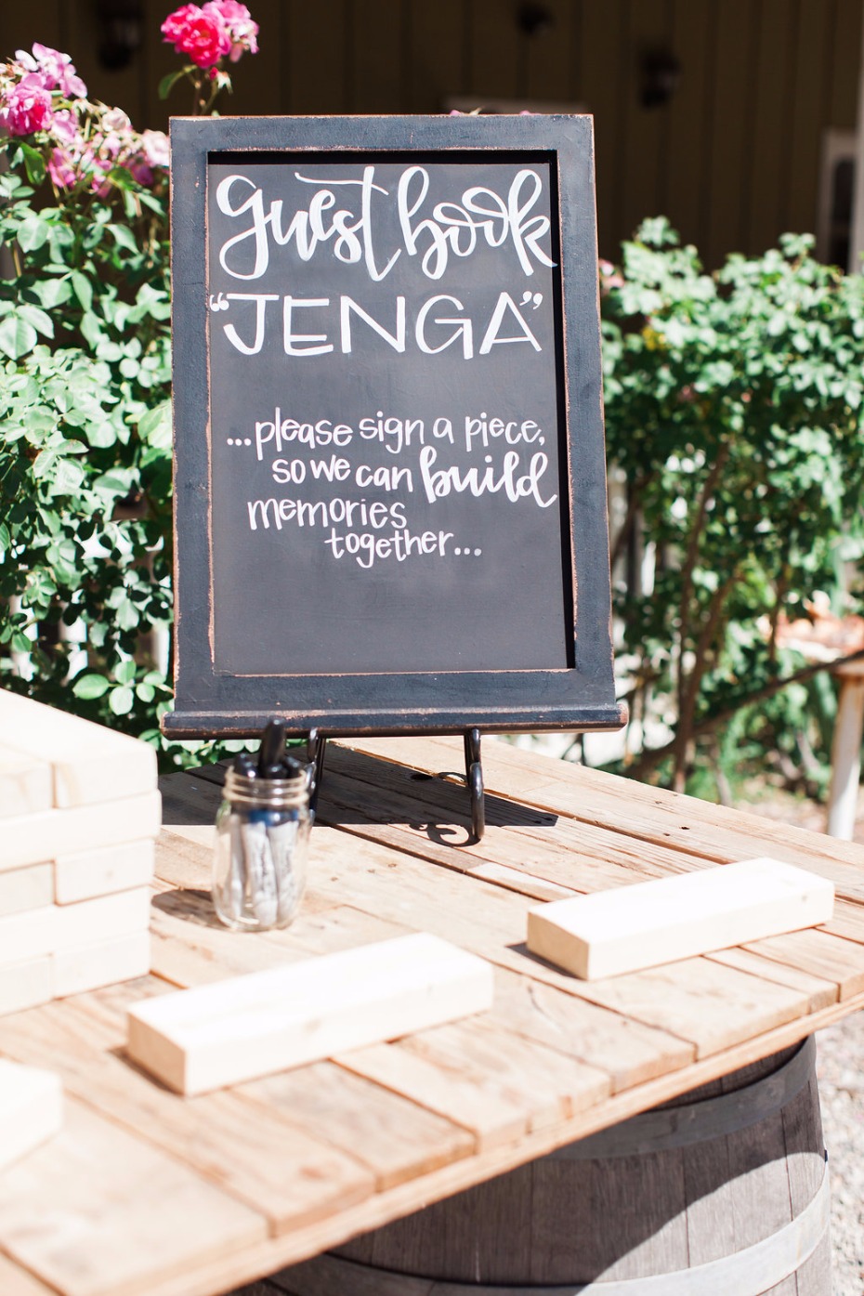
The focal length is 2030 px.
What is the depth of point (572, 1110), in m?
1.433
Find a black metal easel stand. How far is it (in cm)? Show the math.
Position in the image: (469, 775)
Opposite edges: (307, 761), (482, 783)
Size in pixels = sqrt((482 - 307)^2 + (783 - 761)^2) = 176 px
Real size: about 16.7 cm
Depth = focal length * real size / size in pixels = 2030 * 16.7 / 176 = 192.6 cm
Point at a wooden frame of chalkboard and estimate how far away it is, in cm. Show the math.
Position in the image: (390, 426)
Opposite edges: (374, 121), (400, 727)
Size in pixels = sqrt((400 - 374)^2 + (727 - 121)^2) = 607 px
Real size: about 59.3 cm
Depth = focal length * real size / size in pixels = 2030 * 59.3 / 607 = 198.3 cm
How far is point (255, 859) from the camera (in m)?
1.635
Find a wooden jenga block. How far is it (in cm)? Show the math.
Position in the image: (306, 1011)
Opposite edges: (130, 1053), (490, 967)
Size in pixels = sqrt((490 - 130)^2 + (1053 - 967)^2) = 370 px
Real size: about 26.8 cm
Depth = focal length * real size / size in pixels = 2030 * 26.8 / 370 = 147.0 cm
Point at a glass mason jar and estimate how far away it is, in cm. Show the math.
Position in the image: (260, 850)
Opposite edges: (252, 931), (269, 779)
Size in pixels = sqrt((269 - 252)^2 + (931 - 779)^2) = 153 px
Real size: about 12.3 cm
Depth = focal length * real size / size in pixels = 2030 * 12.3 / 153 = 163.2 cm
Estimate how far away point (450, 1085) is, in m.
1.437
